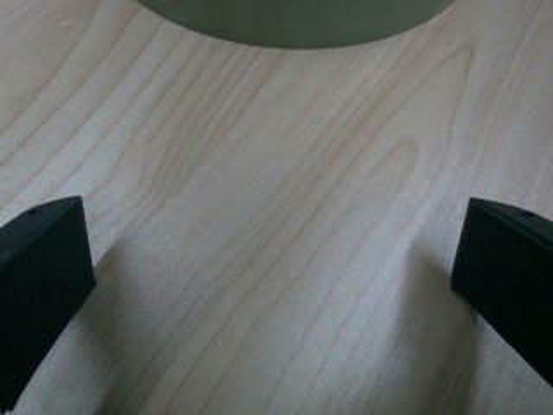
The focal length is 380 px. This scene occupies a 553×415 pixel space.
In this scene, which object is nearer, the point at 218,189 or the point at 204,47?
the point at 218,189

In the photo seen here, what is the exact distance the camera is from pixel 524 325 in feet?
0.243

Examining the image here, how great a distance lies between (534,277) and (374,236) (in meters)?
0.039

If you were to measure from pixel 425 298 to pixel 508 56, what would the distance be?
0.094m

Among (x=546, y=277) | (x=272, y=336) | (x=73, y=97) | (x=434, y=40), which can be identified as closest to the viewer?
(x=546, y=277)

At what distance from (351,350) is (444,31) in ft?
0.379

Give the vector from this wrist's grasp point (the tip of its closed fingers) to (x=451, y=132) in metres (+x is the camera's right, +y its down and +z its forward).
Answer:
(0.055, -0.031, 0.007)

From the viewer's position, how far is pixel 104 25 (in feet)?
0.422

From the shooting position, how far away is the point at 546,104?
0.129 meters

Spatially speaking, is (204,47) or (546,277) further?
(204,47)

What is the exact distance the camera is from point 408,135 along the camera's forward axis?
119 mm

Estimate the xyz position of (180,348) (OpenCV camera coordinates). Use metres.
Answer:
(-0.023, 0.034, 0.088)

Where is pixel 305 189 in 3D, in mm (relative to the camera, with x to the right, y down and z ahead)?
(8, -5, 108)

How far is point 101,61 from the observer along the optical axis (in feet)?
0.399

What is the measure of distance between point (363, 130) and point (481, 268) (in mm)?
54

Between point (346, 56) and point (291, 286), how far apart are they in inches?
3.22

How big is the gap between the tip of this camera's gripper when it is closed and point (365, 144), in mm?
38

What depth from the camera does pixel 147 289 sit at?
93 mm

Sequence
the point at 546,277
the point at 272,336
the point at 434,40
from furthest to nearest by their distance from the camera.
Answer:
the point at 434,40, the point at 272,336, the point at 546,277

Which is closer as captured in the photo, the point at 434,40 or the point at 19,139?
the point at 19,139

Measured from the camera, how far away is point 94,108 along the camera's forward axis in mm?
114

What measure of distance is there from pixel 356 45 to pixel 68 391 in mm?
134

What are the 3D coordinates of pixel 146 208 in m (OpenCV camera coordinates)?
(-0.036, 0.000, 0.101)

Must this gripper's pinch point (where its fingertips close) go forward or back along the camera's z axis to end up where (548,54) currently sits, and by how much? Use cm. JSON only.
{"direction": "forward", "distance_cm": 2.4}

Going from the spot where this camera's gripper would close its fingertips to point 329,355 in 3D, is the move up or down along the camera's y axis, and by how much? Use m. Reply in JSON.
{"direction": "down", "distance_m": 0.028}

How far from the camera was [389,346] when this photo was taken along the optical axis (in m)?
0.093

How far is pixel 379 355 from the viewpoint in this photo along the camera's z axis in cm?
9.2
